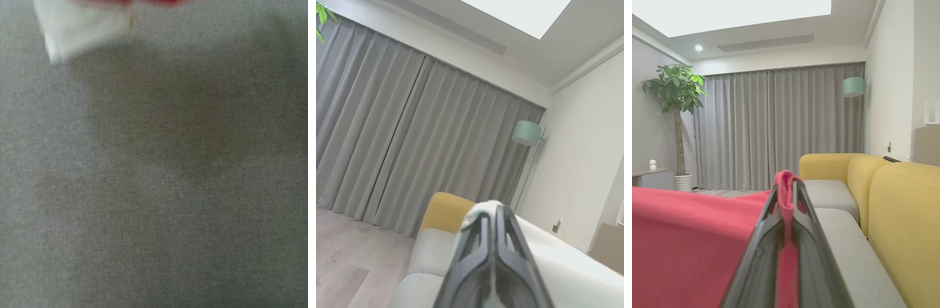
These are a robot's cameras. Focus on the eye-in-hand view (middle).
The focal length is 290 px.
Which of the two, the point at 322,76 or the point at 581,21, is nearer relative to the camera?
the point at 581,21

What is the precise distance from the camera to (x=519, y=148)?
3637 mm

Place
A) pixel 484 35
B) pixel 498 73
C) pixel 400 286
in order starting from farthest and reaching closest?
pixel 498 73 → pixel 484 35 → pixel 400 286

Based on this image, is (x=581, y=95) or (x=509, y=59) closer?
(x=581, y=95)

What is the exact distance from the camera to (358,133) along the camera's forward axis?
3394mm

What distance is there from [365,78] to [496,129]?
1575 mm

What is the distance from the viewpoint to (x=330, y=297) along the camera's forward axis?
4.824 feet

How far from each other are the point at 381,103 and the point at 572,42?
209.0cm

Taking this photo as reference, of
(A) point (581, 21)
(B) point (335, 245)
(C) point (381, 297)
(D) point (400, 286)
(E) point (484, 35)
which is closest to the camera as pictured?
(D) point (400, 286)

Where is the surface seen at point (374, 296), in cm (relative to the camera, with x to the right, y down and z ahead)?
(-55.7, 82.6, 165.1)

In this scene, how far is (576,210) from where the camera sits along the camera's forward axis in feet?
6.465

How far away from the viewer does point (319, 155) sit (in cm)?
332.2

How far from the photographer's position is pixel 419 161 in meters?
3.444

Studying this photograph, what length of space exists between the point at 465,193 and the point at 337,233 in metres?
1.450

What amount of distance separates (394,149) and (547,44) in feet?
6.397

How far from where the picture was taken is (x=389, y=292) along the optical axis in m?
1.761

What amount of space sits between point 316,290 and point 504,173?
2465 millimetres

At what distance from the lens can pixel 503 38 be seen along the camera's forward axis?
10.355ft

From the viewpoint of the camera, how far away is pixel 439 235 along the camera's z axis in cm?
231.9

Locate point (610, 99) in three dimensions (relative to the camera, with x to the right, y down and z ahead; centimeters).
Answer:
(105.0, -40.8, 218.9)

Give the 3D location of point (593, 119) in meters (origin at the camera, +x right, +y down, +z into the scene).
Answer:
(0.985, -0.277, 2.330)

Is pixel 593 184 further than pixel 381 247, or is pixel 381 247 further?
pixel 381 247

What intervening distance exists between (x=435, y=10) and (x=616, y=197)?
2576 mm
